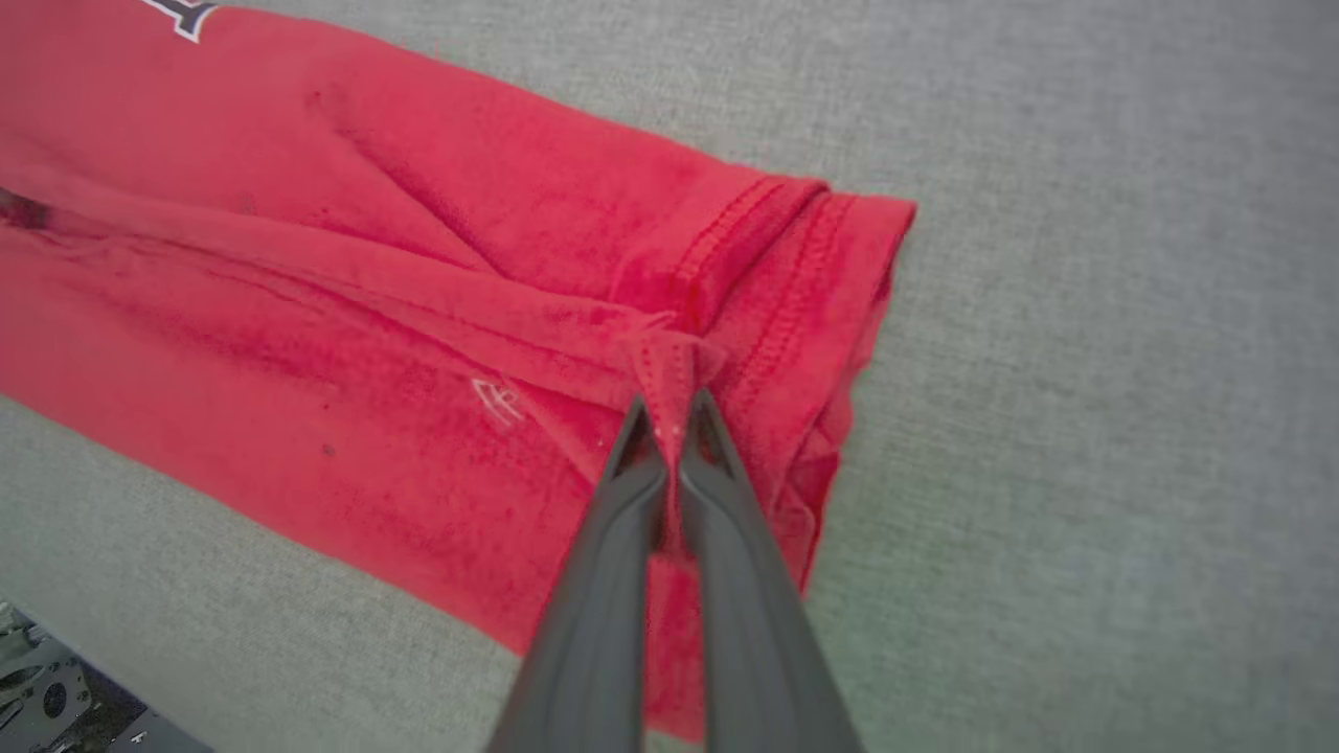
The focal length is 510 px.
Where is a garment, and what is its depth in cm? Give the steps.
Position in the image: (364, 270)
Endpoints: (324, 552), (471, 72)
Size in pixels = sqrt((471 - 324)**2 + (552 - 72)**2) = 502 px
Actual size ~ 14.2 cm
Depth = focal length * actual size / size in pixels = 510 * 14.2 / 502 = 14.4 cm
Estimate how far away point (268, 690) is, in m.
0.137
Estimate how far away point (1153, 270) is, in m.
0.114
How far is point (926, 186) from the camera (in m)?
0.125
